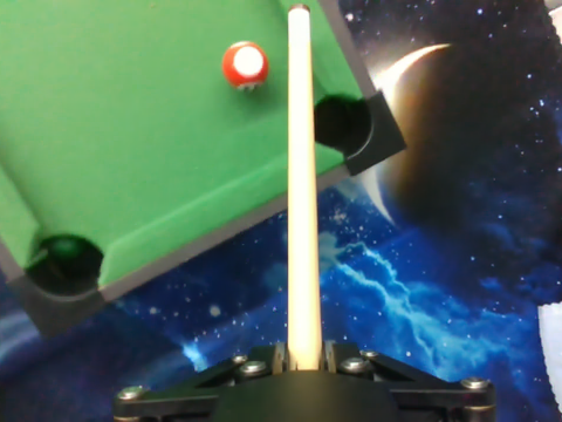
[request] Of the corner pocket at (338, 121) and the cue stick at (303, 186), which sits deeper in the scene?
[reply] The corner pocket
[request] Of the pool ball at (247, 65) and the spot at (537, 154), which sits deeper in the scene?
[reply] The spot at (537, 154)
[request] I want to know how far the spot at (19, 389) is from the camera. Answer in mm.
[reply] 368 mm
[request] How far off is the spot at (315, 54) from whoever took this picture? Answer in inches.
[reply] 11.6 in
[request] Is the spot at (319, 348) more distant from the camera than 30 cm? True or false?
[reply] False
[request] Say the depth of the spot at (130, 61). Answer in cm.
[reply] 29.6 cm
